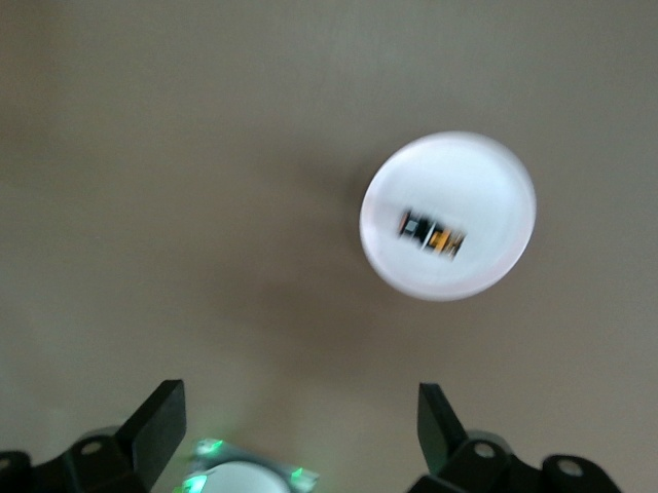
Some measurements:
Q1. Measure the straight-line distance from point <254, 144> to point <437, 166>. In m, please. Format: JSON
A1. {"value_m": 0.203}

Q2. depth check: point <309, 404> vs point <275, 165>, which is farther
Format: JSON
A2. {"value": "point <309, 404>"}

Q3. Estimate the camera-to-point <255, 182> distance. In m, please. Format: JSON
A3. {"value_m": 0.459}

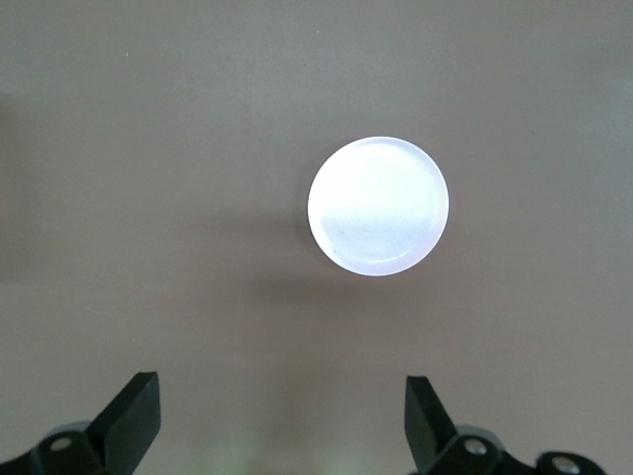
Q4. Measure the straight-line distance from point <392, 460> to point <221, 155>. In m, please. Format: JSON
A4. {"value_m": 0.530}

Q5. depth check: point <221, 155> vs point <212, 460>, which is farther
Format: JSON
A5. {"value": "point <212, 460>"}

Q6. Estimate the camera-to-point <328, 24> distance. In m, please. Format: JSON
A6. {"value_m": 0.517}

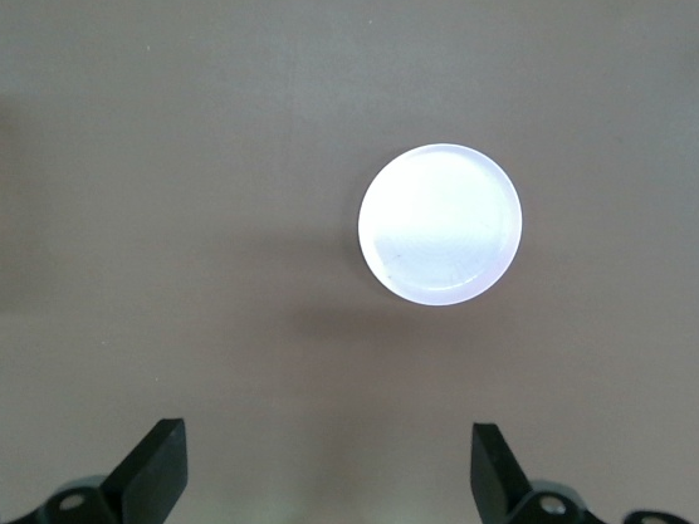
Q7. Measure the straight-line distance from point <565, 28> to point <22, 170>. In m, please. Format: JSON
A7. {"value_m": 0.627}

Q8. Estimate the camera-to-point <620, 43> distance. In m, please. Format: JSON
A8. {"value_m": 0.517}

